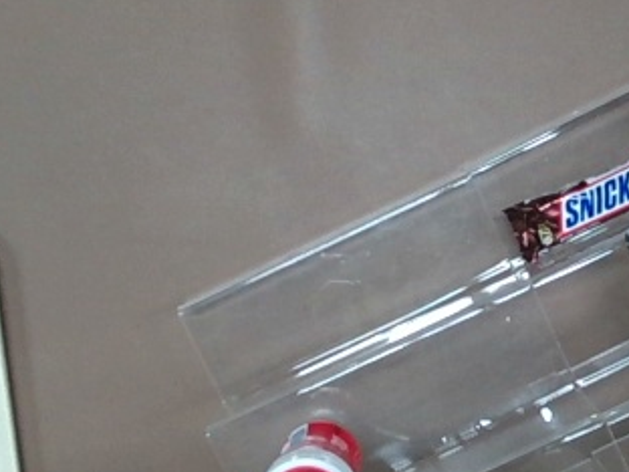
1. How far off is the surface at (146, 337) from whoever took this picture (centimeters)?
The depth is 59.2 cm.
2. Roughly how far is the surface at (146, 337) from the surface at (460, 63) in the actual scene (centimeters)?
approx 29.8 cm
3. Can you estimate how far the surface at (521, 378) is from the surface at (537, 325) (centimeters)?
I'd say 4.0 cm.
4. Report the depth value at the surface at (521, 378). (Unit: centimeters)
Depth: 55.9 cm.
